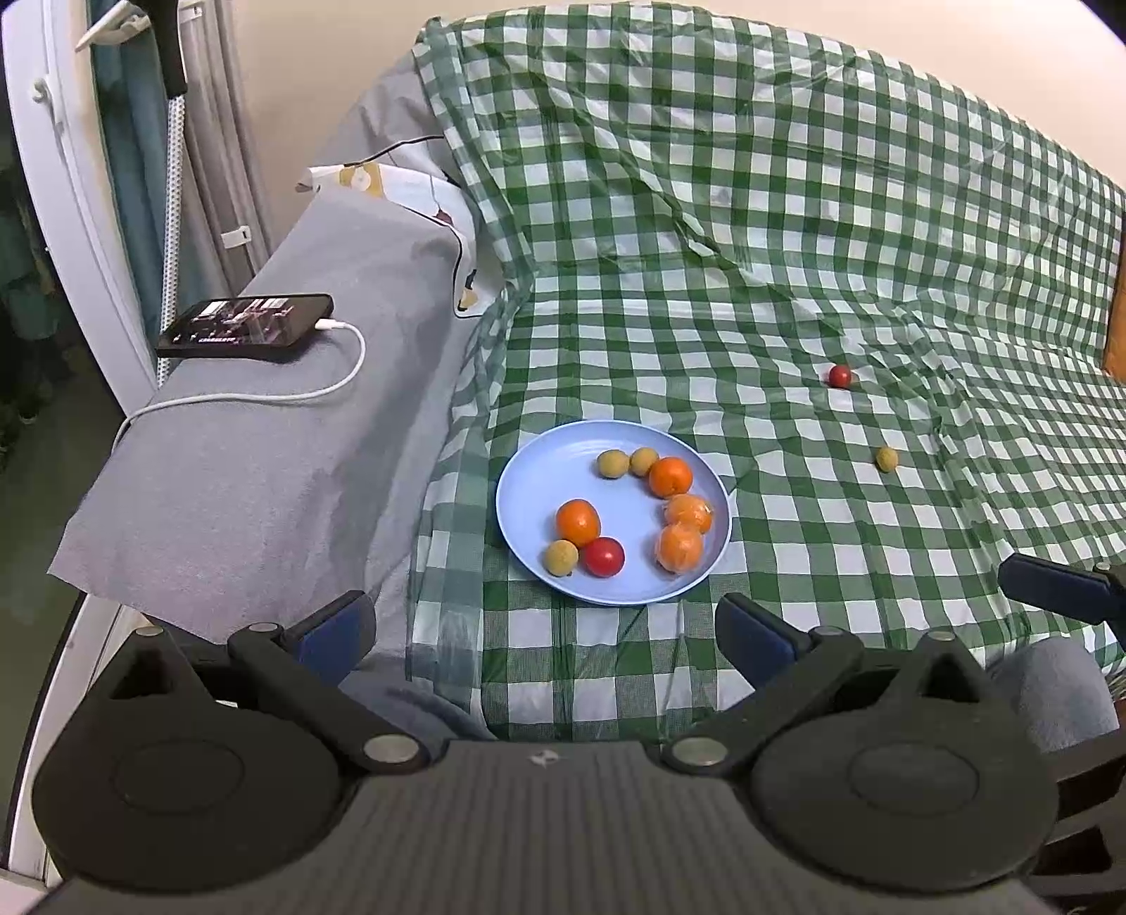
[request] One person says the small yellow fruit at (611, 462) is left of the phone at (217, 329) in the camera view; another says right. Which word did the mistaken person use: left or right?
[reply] left
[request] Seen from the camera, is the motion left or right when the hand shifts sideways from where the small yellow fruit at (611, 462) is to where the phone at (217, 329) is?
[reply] left
